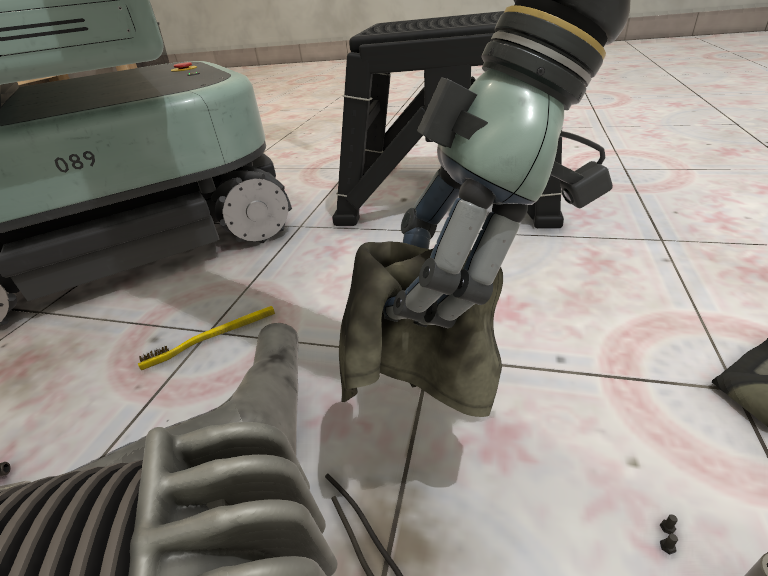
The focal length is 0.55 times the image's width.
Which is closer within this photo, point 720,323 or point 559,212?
point 720,323

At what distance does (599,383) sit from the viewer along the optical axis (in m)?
0.450

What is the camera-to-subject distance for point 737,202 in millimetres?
734

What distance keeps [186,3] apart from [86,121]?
8.903ft

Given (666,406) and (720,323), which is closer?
(666,406)

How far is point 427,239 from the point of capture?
1.027 ft

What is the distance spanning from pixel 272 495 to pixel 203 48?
326.4cm

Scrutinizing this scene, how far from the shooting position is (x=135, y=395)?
1.634ft

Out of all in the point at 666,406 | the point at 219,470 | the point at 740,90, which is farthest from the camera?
the point at 740,90

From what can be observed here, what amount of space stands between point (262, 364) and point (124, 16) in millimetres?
425

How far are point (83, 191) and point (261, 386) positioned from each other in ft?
1.449

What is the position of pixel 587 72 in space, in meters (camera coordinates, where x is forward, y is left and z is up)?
(0.220, -0.104, 0.110)

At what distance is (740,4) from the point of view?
79.64 inches

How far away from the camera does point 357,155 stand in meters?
0.728

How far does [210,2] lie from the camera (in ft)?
8.548

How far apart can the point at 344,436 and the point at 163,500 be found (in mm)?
286

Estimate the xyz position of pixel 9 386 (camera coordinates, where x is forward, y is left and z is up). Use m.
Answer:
(0.530, 0.461, -0.121)

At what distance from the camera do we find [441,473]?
15.17 inches

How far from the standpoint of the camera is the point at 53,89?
765 millimetres

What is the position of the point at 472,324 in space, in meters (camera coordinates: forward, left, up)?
(0.290, -0.059, -0.025)

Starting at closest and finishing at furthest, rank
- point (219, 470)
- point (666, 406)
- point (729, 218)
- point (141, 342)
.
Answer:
point (219, 470), point (666, 406), point (141, 342), point (729, 218)

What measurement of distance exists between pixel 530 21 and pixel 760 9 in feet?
8.949
